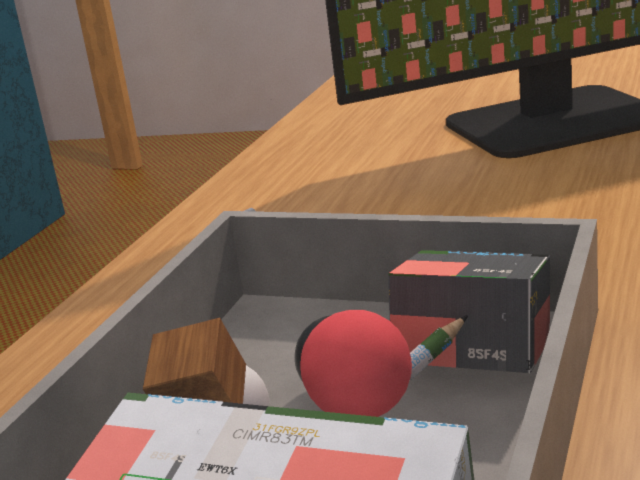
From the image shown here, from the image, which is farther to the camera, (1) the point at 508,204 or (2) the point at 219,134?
(2) the point at 219,134

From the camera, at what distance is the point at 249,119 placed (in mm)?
3569

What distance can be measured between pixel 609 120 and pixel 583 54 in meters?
0.09

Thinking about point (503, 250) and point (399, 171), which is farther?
point (399, 171)

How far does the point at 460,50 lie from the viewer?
110.3 centimetres

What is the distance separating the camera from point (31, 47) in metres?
3.65

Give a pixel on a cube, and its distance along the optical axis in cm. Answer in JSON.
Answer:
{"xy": [196, 364], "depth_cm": 56.6}

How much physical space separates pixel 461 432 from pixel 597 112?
750 mm

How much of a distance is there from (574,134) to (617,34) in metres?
0.15

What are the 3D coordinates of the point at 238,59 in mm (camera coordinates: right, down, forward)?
(-283, -628, 3484)

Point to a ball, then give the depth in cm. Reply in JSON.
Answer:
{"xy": [356, 364], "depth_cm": 56.9}

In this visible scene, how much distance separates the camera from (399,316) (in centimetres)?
66.9

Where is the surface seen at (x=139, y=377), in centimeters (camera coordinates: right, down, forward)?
(-12.5, 9.5, 69.4)

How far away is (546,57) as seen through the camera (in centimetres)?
113.7

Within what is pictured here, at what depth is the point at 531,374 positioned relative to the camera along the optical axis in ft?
2.23

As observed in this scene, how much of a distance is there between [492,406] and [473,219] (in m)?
0.16

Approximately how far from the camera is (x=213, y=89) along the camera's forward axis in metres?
3.55

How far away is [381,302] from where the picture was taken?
31.62 inches

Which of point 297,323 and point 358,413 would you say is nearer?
point 358,413
